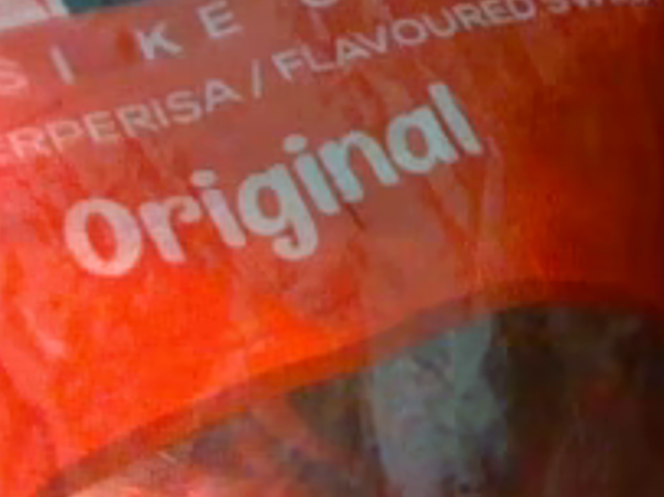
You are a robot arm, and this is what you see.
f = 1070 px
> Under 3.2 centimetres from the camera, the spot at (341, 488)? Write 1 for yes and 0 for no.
0
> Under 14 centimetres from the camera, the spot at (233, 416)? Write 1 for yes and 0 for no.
1
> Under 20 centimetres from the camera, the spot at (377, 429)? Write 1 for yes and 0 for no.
1
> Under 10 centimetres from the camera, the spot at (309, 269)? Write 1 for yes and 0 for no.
1
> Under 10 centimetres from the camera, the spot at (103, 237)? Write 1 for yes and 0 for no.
1
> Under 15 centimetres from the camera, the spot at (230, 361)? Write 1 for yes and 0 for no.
1
